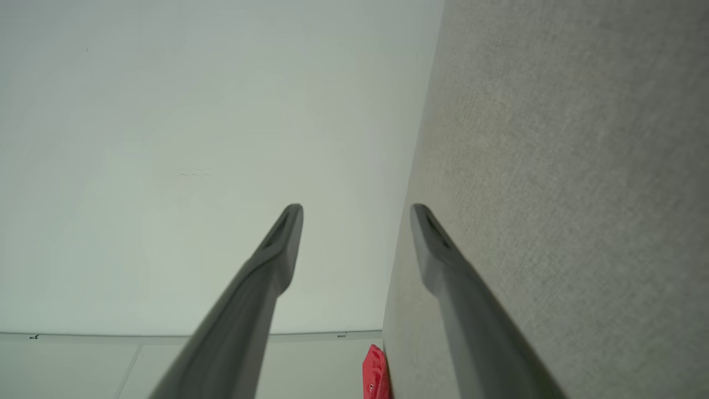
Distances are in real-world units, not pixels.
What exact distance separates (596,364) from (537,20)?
7.26 inches

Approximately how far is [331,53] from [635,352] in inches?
22.33

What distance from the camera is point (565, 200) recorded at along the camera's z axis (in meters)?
0.135

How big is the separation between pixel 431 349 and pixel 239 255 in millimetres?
633

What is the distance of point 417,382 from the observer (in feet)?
1.200

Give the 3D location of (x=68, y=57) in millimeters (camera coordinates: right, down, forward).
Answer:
(-551, -271, 490)

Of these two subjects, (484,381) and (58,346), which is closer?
(484,381)

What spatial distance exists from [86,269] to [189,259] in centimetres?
32.1

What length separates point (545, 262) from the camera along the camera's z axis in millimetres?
148

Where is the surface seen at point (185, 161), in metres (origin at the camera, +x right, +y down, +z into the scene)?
(-0.390, -0.082, 0.622)

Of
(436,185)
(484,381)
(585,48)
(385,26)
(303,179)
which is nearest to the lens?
(484,381)

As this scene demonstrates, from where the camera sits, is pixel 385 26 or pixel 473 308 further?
pixel 385 26

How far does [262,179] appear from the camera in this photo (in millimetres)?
662

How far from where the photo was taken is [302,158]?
2.093ft

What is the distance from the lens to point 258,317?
73 millimetres

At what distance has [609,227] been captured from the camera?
11.5 cm

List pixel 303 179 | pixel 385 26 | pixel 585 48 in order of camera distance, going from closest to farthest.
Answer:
pixel 585 48
pixel 385 26
pixel 303 179

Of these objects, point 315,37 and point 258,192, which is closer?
point 315,37

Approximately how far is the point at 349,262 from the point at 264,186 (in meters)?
0.346

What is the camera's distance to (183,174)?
2.100 feet

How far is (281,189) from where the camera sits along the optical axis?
2.228 feet

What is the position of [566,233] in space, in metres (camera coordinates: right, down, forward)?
(0.109, 0.019, 0.135)

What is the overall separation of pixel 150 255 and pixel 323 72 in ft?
2.323
